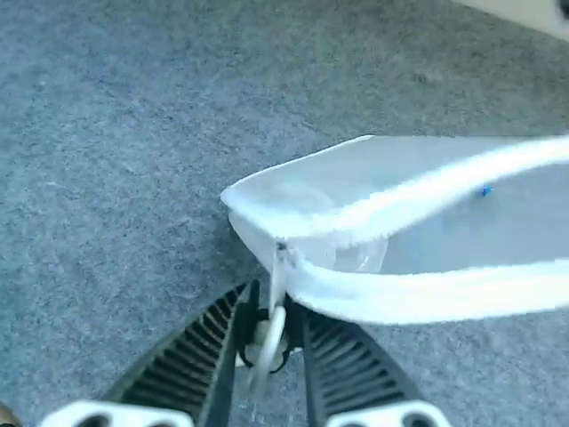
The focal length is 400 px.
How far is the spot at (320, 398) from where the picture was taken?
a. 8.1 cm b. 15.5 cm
a.
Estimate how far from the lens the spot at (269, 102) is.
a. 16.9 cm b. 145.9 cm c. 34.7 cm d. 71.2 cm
c.
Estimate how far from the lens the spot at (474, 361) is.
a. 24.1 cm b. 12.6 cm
a.
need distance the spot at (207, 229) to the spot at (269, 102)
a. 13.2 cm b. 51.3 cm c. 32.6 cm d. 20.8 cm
a.
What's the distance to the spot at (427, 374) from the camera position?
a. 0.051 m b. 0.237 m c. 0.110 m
b.
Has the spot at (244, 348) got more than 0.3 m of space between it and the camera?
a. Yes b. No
b.
